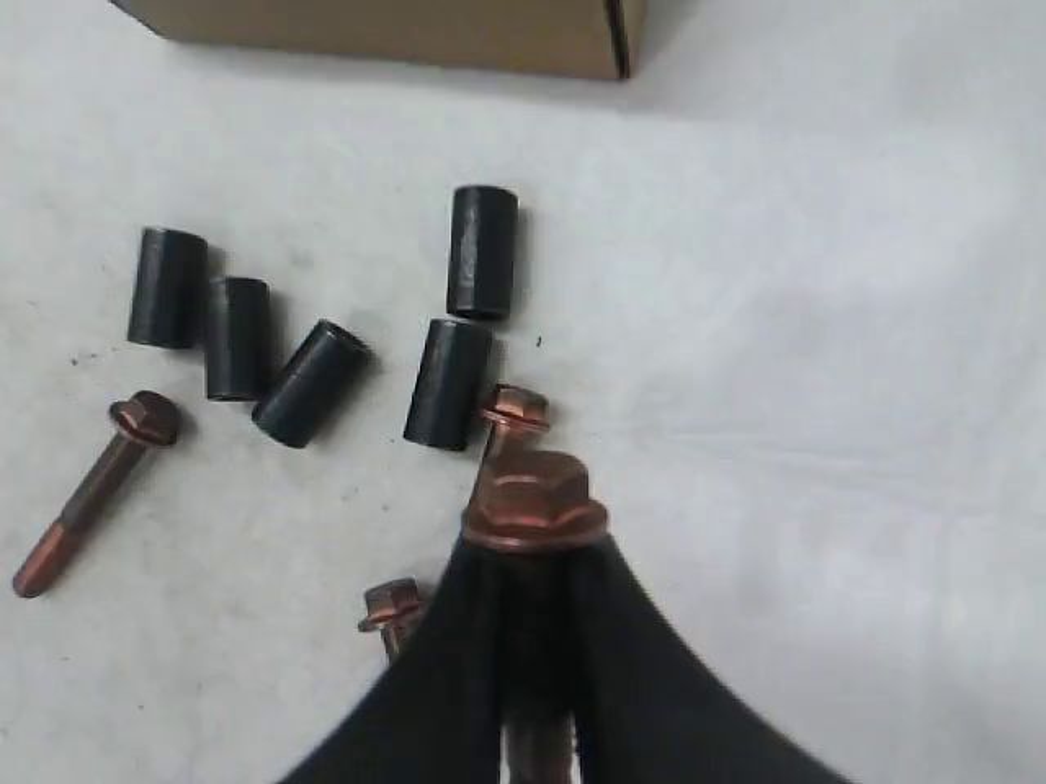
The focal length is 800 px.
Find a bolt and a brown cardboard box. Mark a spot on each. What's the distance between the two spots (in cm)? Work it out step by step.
Bolt: pixel (147, 420), depth ≈ 22.9 cm
Brown cardboard box: pixel (546, 36), depth ≈ 20.4 cm
Gap across the image ≈ 14.9 cm
Depth gap = 22.9 - 20.4 = 2.5 cm
Straight-line distance = sqrt(gap across the image^2 + depth gap^2) = sqrt(14.9^2 + 2.5^2) = 15.1 cm
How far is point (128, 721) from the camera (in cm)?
23.5
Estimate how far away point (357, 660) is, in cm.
22.4
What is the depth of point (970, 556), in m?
0.198
